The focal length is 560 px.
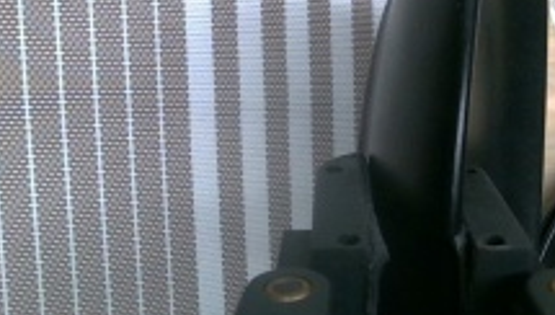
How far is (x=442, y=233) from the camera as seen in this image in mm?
83

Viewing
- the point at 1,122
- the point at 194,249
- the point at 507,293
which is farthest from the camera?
the point at 194,249

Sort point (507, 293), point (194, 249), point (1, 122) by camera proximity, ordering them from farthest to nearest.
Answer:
point (194, 249)
point (1, 122)
point (507, 293)

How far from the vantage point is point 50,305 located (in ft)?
0.795

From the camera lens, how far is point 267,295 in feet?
0.235

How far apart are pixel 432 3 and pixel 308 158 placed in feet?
0.595

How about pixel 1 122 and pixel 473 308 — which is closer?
pixel 473 308

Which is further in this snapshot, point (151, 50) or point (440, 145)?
point (151, 50)

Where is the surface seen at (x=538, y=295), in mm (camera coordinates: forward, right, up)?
(68, 34, -18)

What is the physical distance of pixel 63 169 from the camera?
0.241 meters

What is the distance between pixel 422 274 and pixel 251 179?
180 millimetres

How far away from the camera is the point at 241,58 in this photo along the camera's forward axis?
258 millimetres

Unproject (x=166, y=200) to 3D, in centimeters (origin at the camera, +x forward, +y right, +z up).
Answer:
(25.2, -4.8, -1.9)

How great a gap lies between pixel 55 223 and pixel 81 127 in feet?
0.133

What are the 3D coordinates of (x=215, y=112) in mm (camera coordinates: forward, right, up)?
(256, -27, 20)

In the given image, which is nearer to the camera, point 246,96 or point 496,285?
point 496,285

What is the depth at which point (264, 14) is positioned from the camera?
26.0cm

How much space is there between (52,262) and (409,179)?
19.4 cm

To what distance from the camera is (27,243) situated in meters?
0.239

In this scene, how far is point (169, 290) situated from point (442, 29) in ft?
0.657

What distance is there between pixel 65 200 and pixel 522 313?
20.8cm

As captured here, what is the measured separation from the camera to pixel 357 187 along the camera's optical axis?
0.328 feet

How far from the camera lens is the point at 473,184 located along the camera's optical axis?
3.85 inches
